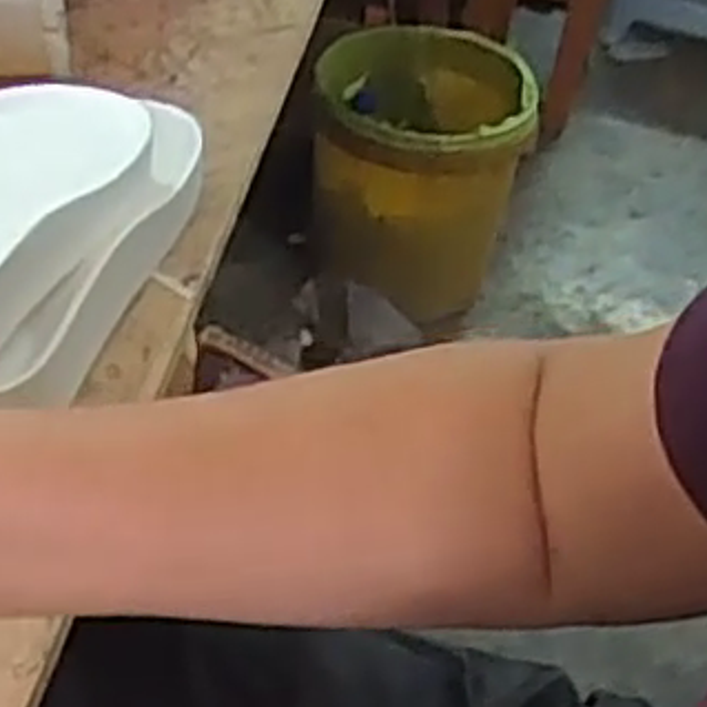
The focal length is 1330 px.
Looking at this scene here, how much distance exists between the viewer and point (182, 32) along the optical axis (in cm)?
80.4

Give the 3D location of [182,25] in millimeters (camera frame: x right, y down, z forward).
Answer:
(-103, -195, 810)

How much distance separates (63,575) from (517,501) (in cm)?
14.5

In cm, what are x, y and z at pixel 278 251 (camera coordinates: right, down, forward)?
(-10.5, -13.9, 185.3)

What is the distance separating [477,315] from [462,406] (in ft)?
4.544

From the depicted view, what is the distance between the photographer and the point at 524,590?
432 mm

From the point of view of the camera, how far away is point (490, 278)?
1.866 metres

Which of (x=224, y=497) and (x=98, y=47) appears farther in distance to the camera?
(x=98, y=47)

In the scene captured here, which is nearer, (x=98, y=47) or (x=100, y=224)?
(x=100, y=224)

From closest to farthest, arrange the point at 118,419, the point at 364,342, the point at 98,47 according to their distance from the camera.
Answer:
1. the point at 118,419
2. the point at 98,47
3. the point at 364,342

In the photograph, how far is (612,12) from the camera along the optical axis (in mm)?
2358

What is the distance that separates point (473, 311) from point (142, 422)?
142.1 centimetres

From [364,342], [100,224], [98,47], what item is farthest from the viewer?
[364,342]

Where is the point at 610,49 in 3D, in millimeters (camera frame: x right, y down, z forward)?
(437, -516, 2365)

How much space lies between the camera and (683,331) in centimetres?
38.1

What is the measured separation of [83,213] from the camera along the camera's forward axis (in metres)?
0.562

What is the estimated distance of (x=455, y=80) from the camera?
1.773 metres

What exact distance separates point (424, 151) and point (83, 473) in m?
1.262

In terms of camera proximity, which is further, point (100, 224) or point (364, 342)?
point (364, 342)

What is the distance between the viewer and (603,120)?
7.418 feet

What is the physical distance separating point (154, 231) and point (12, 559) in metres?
0.281

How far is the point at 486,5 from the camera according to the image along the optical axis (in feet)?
7.076

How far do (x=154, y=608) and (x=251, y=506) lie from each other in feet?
0.142
